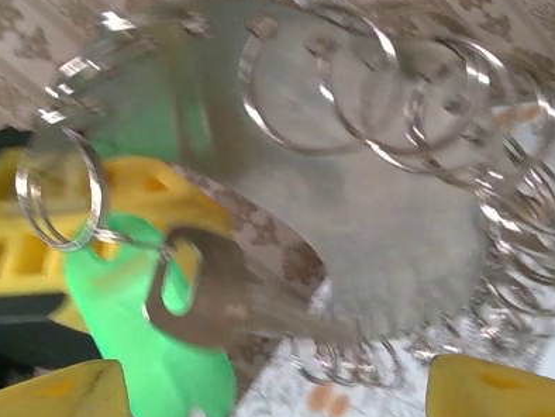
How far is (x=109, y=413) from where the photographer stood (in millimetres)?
87

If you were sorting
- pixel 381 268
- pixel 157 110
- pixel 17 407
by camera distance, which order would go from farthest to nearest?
pixel 381 268 > pixel 157 110 > pixel 17 407

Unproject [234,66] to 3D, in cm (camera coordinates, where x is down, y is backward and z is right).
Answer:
(-2.2, -8.6, -0.7)

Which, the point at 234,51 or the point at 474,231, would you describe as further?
the point at 474,231

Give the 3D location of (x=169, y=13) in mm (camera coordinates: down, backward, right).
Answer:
(-29, -79, -16)

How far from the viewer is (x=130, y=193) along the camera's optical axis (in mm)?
123

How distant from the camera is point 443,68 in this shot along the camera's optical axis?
0.283ft

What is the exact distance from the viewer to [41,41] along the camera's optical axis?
688mm

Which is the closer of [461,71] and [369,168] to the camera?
[461,71]

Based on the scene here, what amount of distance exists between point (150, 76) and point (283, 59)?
22mm

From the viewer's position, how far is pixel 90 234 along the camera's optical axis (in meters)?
0.12

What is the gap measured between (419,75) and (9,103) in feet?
2.32

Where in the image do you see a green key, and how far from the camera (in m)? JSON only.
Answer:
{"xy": [147, 362], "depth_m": 0.113}

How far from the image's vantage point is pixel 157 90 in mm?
91

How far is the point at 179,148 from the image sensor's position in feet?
0.34

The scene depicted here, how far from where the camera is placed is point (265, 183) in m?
0.11

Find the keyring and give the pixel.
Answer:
(378,244)

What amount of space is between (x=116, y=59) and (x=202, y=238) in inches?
1.86

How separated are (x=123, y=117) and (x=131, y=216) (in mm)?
29
